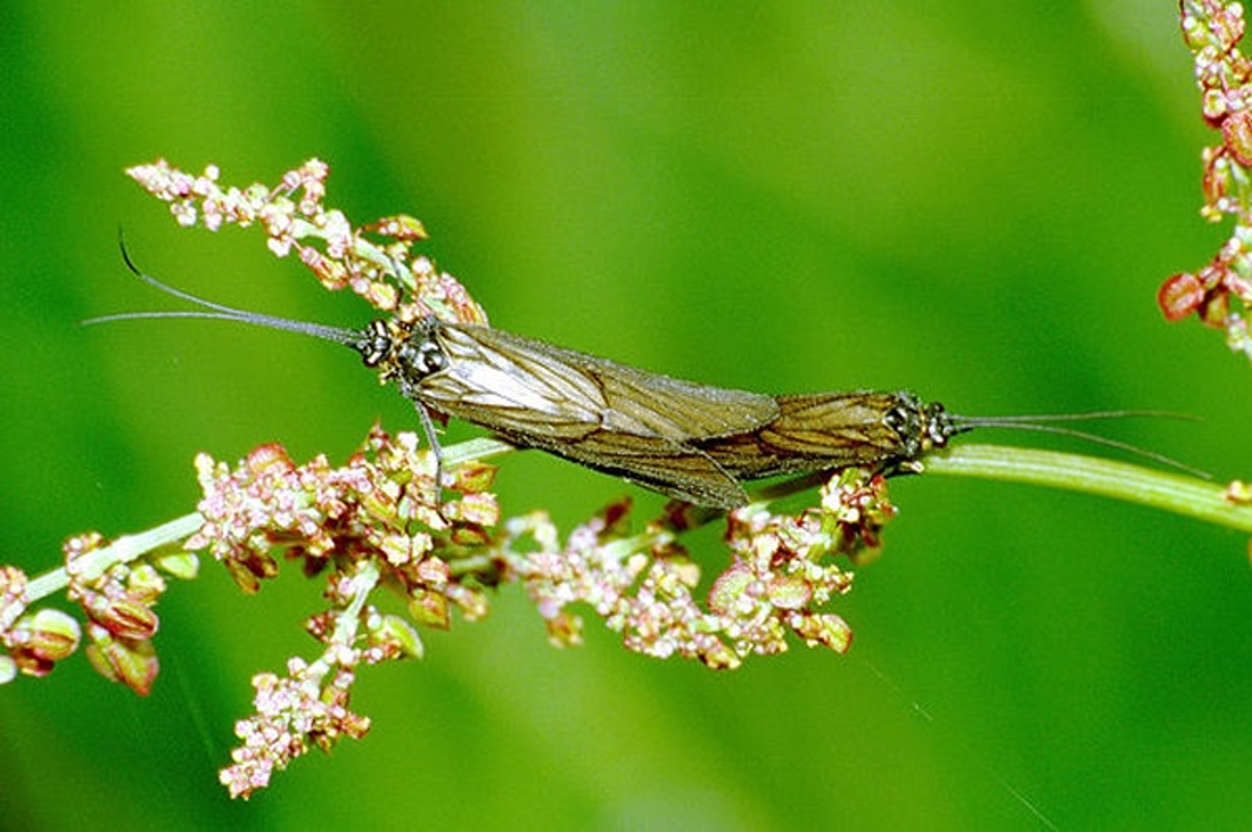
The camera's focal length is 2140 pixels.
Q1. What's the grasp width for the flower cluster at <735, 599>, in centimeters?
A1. About 0.6 cm.

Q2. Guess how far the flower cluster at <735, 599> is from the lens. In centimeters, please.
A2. About 8.0 cm.

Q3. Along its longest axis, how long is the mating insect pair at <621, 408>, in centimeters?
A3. About 4.0 cm.

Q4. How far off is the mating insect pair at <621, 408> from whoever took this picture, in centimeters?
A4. About 8.4 cm.

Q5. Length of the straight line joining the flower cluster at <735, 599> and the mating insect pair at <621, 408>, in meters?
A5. About 0.009 m.

